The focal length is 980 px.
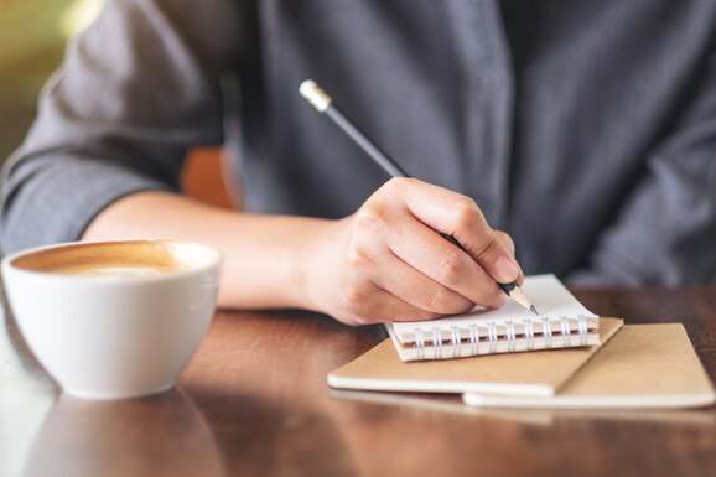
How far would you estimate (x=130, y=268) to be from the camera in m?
0.66

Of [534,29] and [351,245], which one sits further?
[534,29]

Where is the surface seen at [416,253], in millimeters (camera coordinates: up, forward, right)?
(-11, 733, 44)

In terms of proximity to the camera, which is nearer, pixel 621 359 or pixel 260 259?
pixel 621 359

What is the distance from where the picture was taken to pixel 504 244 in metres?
0.76

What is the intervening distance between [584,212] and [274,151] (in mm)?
421

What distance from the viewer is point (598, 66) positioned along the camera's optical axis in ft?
4.17

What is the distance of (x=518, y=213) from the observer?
1285 millimetres

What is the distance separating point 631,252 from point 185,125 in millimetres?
594

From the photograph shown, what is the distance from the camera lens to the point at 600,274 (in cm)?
128

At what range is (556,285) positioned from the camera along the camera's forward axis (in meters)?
0.84

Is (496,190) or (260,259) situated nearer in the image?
(260,259)

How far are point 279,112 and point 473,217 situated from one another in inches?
25.0

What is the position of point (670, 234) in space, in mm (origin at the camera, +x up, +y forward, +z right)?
(5, 1271, 406)

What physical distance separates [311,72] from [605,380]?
29.1 inches

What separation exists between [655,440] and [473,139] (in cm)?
75

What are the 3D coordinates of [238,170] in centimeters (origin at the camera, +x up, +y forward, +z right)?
(10, 141, -17)

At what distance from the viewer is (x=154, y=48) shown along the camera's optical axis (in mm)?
1165

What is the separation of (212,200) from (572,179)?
3.27 feet

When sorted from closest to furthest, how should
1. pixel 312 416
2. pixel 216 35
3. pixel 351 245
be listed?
pixel 312 416
pixel 351 245
pixel 216 35

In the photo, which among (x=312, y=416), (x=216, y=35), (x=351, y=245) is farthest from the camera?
(x=216, y=35)

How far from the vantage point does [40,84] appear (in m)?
2.65

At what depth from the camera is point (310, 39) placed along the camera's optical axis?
126cm
